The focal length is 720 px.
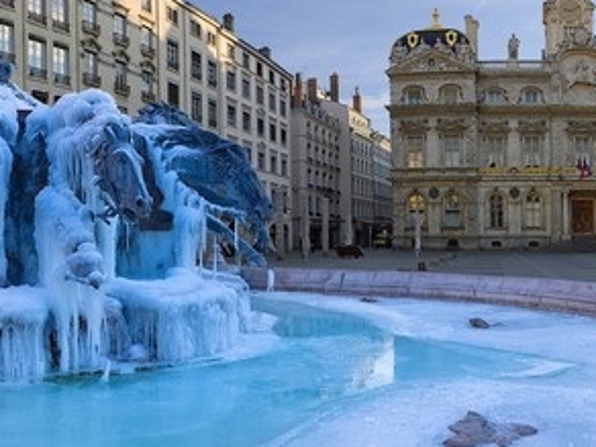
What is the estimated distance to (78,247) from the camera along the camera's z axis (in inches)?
452

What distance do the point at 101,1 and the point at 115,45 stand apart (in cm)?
278

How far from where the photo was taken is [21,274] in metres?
13.3

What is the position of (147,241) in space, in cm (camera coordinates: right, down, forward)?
(-326, 40, 1551)

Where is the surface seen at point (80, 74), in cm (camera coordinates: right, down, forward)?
(-1276, -875, 4167)

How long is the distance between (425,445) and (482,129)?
5953 centimetres

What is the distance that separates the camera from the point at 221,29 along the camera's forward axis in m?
56.2

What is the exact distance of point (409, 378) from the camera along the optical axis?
10444 millimetres

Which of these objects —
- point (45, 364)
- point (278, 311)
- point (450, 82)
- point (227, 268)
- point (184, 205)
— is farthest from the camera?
point (450, 82)

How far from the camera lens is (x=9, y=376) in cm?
1061

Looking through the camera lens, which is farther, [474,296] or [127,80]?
[127,80]

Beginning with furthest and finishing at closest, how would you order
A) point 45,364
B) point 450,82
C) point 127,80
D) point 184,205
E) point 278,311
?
point 450,82 > point 127,80 > point 278,311 > point 184,205 > point 45,364

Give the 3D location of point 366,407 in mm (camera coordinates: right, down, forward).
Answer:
(827, 2232, 8809)

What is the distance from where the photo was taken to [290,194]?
67.9 meters

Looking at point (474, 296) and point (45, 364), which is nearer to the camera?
point (45, 364)

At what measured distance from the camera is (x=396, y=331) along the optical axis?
1508cm

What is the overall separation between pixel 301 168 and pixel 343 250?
2510 cm

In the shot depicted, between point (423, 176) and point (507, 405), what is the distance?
5567cm

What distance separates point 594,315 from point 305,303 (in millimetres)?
7613

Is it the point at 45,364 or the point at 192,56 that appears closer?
the point at 45,364

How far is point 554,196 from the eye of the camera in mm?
63143

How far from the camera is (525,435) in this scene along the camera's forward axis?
740 cm

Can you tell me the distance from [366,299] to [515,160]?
153 ft
